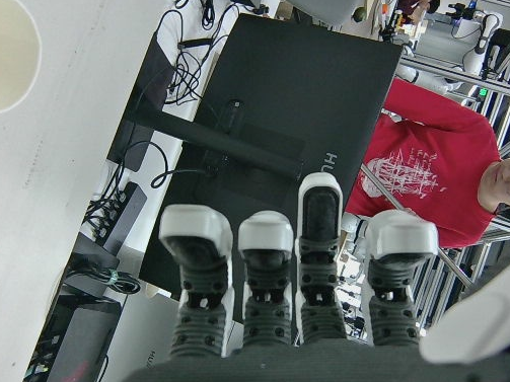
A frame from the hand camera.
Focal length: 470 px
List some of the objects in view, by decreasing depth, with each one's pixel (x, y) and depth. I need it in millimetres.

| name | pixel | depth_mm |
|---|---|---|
| black cable | [157, 181] | 1013 |
| black power strip | [119, 220] | 895 |
| black cable | [121, 282] | 836 |
| black computer monitor | [282, 102] | 822 |

